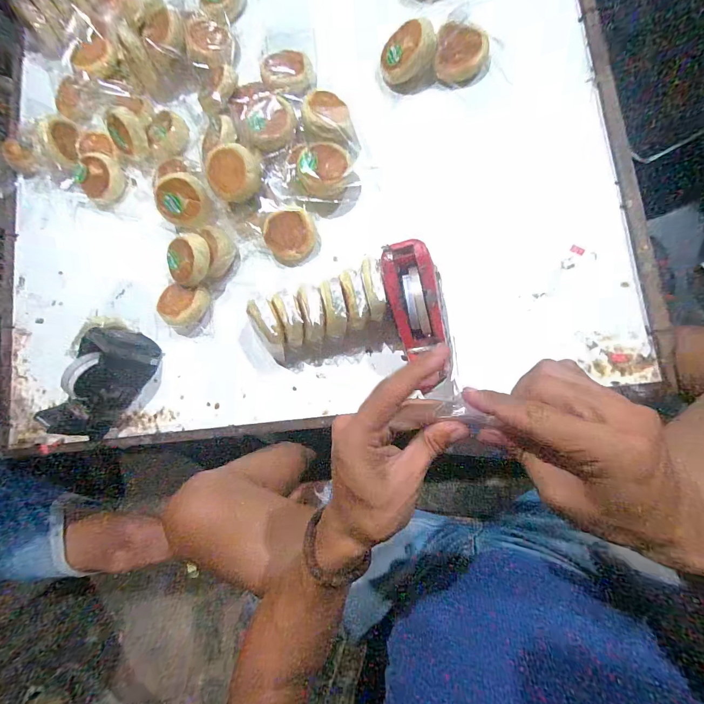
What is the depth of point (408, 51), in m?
0.570
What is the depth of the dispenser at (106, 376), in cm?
62.5
